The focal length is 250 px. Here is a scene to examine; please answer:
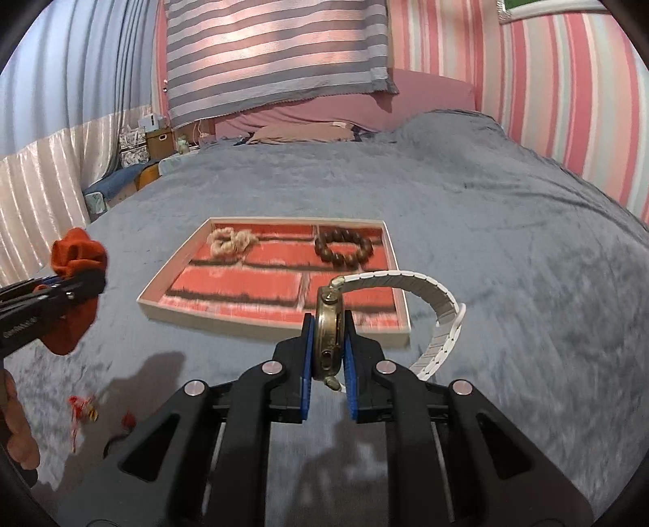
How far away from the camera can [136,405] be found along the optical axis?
0.558 ft

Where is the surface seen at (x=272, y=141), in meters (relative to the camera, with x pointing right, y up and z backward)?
(-0.310, 0.698, -1.369)

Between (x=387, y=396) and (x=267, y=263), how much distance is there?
13.17 inches

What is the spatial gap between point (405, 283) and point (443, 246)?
34.5 cm

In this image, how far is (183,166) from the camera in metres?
1.026

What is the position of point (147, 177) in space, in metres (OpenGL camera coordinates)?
(-1.376, 0.631, -1.531)

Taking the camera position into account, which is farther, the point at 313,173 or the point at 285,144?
the point at 285,144

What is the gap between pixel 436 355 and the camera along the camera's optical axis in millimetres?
103

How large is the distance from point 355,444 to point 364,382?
0.499ft

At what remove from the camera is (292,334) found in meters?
0.246

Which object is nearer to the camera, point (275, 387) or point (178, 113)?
point (275, 387)

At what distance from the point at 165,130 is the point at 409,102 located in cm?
200.1

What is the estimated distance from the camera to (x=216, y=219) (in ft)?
1.475

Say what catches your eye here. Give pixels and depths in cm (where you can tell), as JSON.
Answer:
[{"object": "white band", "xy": [442, 320]}, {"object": "brass watch", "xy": [329, 328], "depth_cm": 9.4}, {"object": "red charm cord", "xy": [83, 412]}]

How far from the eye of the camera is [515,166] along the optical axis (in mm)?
532

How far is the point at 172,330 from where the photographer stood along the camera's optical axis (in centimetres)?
26.2

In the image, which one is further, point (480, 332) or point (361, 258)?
point (361, 258)

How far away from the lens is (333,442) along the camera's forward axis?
168 millimetres
